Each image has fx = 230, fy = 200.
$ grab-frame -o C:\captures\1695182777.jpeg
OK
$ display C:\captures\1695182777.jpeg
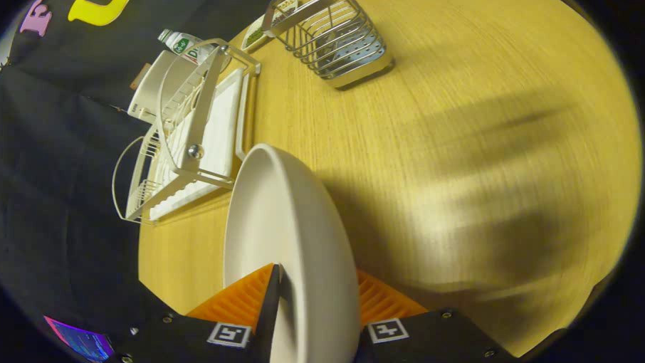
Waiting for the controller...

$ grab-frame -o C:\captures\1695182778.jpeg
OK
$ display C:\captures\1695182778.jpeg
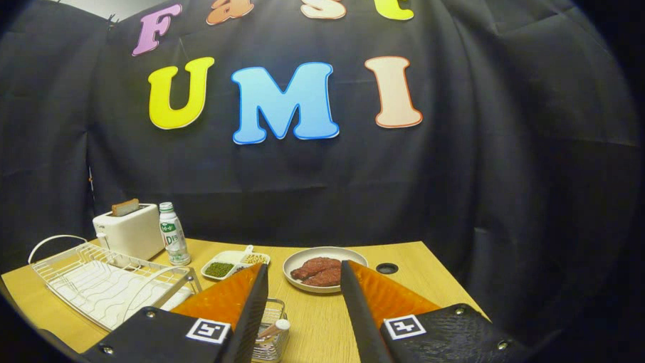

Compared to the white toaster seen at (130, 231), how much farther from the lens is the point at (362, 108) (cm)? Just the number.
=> 28.7
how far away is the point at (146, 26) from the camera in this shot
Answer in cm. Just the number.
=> 62.1
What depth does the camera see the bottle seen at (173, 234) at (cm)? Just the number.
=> 48.2
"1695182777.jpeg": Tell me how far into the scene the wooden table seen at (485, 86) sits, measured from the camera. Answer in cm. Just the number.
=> 12.7
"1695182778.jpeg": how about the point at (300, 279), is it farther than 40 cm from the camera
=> yes
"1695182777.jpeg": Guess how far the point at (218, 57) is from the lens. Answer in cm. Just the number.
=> 25.7
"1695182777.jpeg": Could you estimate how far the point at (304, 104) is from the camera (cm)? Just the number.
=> 23.4
